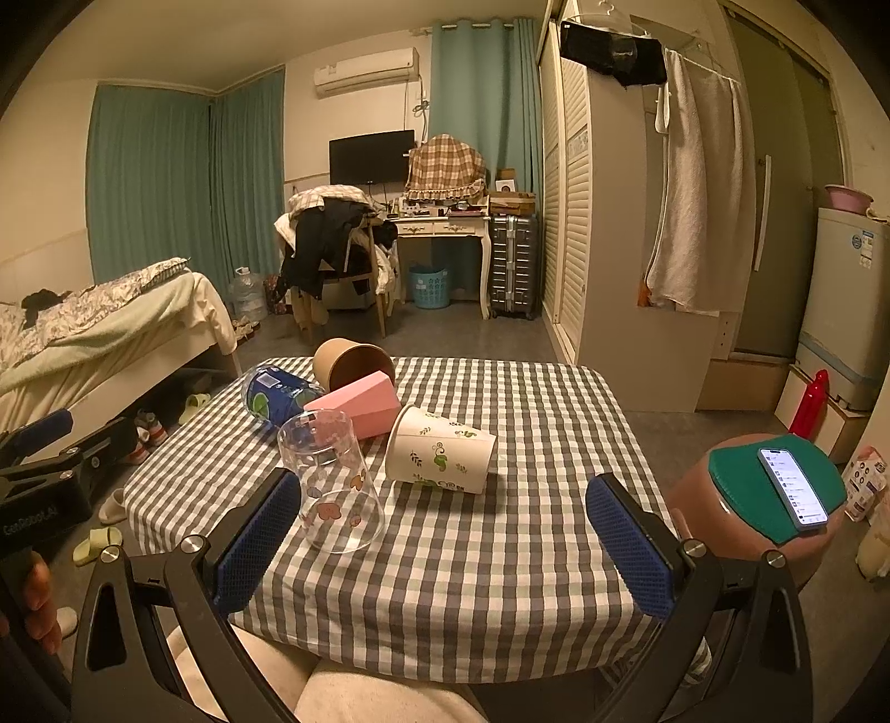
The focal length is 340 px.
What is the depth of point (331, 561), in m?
0.221
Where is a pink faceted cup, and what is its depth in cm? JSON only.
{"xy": [362, 409], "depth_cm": 33.4}
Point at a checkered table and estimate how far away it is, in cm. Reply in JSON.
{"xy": [501, 584], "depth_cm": 20.3}
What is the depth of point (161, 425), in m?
1.081
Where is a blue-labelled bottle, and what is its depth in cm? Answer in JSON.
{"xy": [273, 395], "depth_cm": 33.7}
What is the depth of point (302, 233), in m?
1.474
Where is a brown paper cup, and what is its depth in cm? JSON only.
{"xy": [351, 365], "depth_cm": 39.2}
